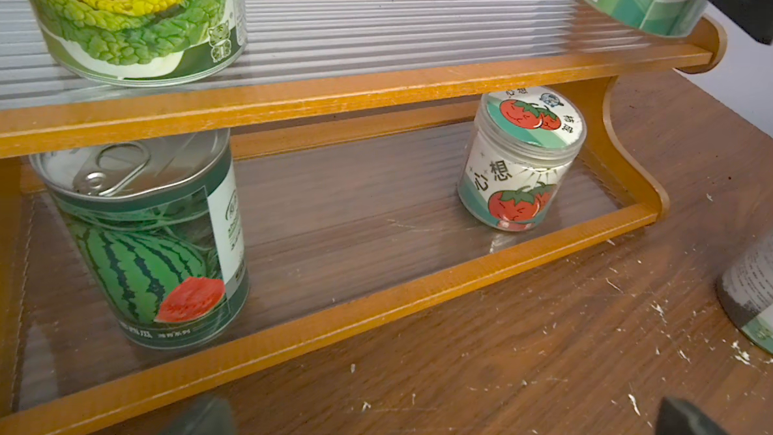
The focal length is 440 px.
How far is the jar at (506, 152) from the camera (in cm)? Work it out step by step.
True size ≈ 7.4 cm
Endpoints: (470, 141), (566, 172)
Apparent size = √((566 - 470)² + (172 - 141)²) = 101 px
Depth = focal length × true size / apparent size = 440 × 7.4 / 101 = 32.2 cm
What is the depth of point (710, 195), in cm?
47.8
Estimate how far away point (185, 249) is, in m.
0.20
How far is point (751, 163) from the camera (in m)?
0.54
